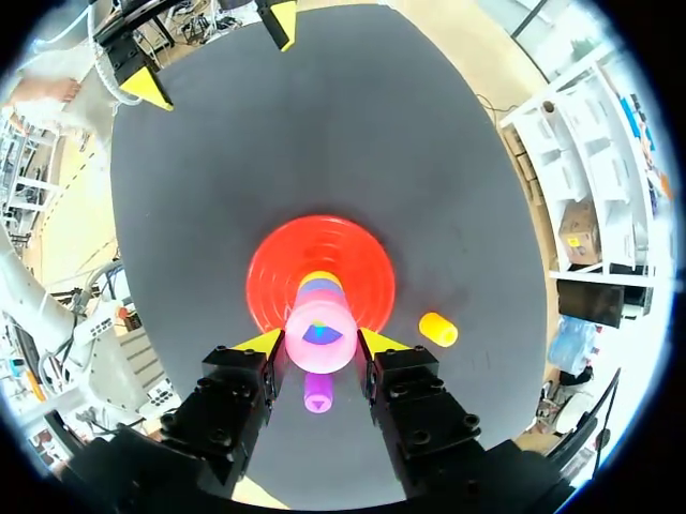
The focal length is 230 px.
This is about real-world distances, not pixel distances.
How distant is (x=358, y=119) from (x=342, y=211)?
128mm

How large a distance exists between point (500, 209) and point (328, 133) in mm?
267

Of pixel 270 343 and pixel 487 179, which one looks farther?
pixel 487 179

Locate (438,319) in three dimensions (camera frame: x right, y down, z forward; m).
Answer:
(0.132, 0.084, 0.243)

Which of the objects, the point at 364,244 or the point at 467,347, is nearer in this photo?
the point at 364,244

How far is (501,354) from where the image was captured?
0.865 feet

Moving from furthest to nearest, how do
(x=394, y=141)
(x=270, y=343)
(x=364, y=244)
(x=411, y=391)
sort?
(x=394, y=141)
(x=364, y=244)
(x=270, y=343)
(x=411, y=391)

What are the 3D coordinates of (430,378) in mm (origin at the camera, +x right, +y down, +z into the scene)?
(38, 49, 70)

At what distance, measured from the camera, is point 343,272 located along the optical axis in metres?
0.236

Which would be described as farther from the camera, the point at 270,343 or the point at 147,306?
the point at 147,306

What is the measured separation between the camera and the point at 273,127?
0.259 meters

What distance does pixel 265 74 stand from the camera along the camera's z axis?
0.257 m

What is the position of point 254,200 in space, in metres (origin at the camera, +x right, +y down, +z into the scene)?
(-0.091, -0.060, 0.260)

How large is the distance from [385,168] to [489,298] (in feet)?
0.770

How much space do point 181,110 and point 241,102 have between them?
4.51 inches

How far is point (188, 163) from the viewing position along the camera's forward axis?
10.17 inches

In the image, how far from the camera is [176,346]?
259 millimetres

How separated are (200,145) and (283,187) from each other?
14.7cm

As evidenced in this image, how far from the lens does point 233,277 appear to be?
0.854 feet

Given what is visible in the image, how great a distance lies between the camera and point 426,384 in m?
0.067

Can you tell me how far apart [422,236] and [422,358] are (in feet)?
0.687

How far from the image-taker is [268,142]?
259mm

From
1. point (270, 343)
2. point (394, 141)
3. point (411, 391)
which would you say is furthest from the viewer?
point (394, 141)
